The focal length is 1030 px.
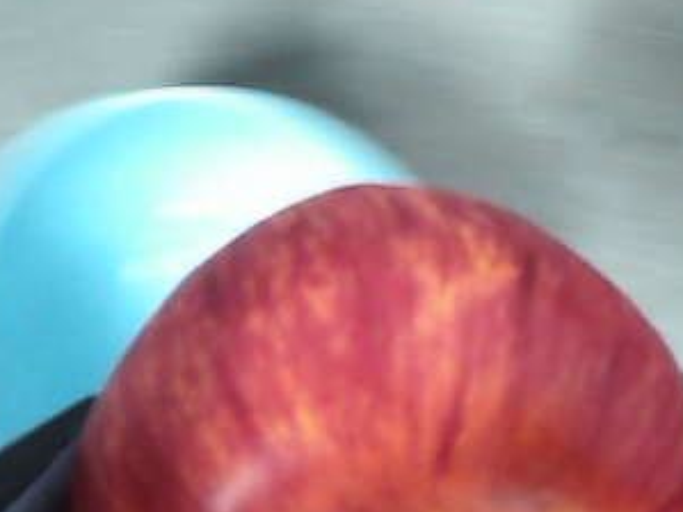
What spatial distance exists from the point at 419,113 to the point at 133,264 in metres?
0.090

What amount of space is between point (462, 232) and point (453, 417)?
1.9 cm

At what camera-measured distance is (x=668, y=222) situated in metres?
0.264

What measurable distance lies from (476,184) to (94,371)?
0.378 ft

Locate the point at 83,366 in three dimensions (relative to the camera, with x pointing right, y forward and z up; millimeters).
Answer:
(-69, 283, -30)

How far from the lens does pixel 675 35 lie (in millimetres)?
259

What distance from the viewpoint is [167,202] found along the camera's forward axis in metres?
0.286

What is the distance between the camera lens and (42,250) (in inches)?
10.51

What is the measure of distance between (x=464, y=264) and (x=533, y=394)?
0.045 feet

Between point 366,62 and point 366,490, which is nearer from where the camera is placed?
point 366,490

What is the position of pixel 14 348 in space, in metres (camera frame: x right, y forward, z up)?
(-0.081, 0.263, -0.023)

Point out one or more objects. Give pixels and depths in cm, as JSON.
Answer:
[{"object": "apple", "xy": [394, 488], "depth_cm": 9.2}, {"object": "bowl", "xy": [119, 261], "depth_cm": 29.0}]

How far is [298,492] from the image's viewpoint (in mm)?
91

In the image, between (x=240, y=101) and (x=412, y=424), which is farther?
(x=240, y=101)

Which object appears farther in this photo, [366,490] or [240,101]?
[240,101]

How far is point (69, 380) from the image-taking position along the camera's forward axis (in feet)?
0.911

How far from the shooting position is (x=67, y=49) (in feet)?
0.960

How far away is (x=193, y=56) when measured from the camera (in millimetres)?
286
